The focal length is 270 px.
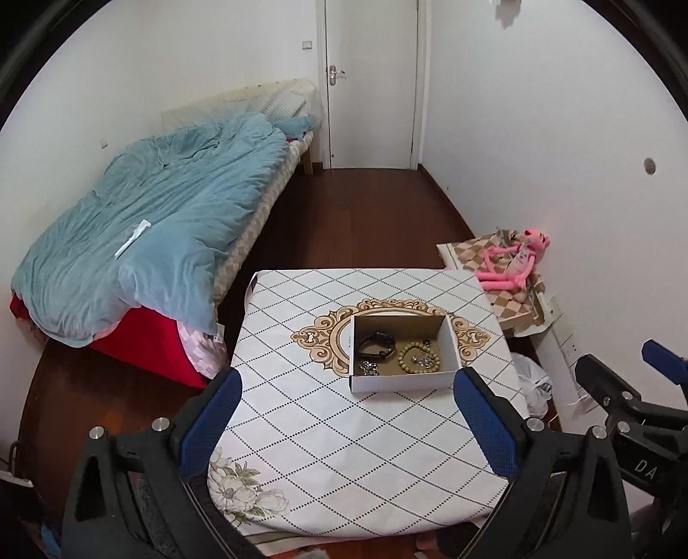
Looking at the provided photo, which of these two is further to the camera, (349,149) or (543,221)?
(349,149)

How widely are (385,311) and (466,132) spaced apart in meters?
1.44

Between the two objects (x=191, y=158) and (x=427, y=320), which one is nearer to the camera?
(x=427, y=320)

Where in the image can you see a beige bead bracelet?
(419,357)

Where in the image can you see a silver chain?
(370,367)

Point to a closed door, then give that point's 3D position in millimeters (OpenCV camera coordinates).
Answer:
(372,82), at (230, -1843, 1775)

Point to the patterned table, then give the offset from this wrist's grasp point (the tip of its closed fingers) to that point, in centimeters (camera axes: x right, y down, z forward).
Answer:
(344,452), offset (-0.3, 21.7, 23.2)

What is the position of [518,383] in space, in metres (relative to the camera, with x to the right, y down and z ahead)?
(0.346, 0.183, 0.423)

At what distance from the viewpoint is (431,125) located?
6.203 feet

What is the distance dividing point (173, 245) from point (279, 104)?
6.426ft

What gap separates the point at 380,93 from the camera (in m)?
1.85

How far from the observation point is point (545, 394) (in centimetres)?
66.1

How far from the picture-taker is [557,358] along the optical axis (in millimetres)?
718

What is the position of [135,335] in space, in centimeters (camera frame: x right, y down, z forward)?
(-60.2, 12.2, 57.0)

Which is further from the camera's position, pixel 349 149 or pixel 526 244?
pixel 349 149

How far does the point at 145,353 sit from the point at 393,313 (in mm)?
728

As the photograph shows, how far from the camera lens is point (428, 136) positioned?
200.5 centimetres

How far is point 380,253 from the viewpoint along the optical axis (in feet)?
4.76

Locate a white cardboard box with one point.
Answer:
(404, 380)

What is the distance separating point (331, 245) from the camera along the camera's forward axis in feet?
4.91

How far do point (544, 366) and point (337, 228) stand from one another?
4.472 ft

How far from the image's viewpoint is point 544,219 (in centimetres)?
77.7

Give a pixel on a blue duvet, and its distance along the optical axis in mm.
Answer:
[149,227], 524 mm
